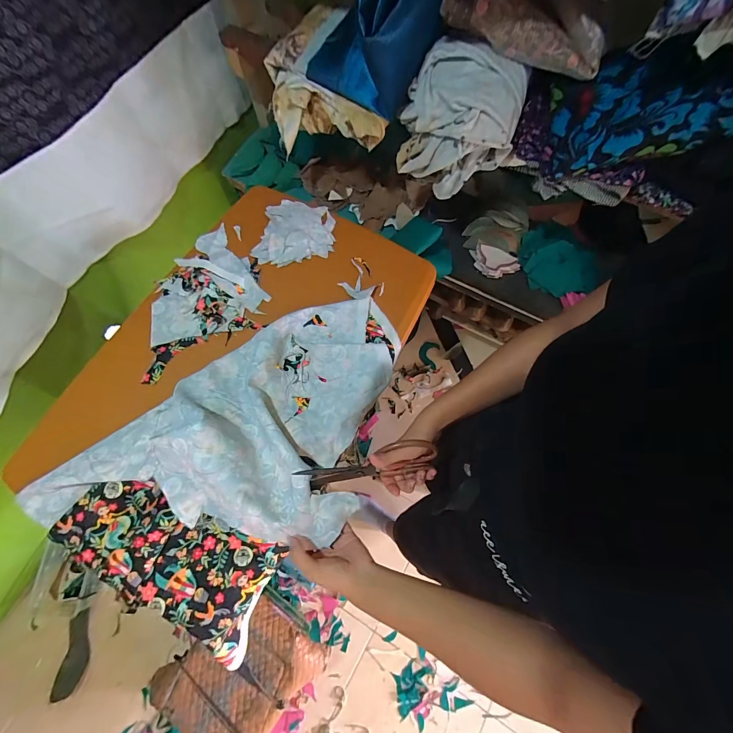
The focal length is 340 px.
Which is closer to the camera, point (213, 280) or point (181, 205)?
point (213, 280)

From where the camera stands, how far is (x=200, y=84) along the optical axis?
833 millimetres

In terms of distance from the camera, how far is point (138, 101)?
0.717 meters

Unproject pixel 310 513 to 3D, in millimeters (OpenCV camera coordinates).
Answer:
(-76, 199, 454)

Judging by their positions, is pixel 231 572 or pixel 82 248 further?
pixel 82 248

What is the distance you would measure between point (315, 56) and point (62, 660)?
5.652 ft

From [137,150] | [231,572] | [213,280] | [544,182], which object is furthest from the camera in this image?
[137,150]

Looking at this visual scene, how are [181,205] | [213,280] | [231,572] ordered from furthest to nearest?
[181,205]
[213,280]
[231,572]

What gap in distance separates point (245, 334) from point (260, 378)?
0.407 feet

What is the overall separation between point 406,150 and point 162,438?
636mm

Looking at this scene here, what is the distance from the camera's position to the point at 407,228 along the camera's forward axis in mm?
813

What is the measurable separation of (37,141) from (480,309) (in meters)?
1.007

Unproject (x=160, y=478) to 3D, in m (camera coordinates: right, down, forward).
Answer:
(-0.318, 0.172, 0.516)

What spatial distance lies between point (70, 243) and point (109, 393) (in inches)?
14.03

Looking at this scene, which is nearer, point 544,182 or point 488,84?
point 488,84

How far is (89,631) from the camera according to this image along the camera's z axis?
3.438ft

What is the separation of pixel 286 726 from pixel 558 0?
5.680 ft

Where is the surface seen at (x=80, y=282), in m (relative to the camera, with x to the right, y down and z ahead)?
(-0.685, -0.200, 0.802)

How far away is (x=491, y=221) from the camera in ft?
2.572

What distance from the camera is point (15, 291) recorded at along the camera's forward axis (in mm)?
661

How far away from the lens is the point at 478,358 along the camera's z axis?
55.87 inches

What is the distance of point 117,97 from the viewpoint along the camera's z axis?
68.2 centimetres

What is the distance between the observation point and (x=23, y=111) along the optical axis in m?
0.552
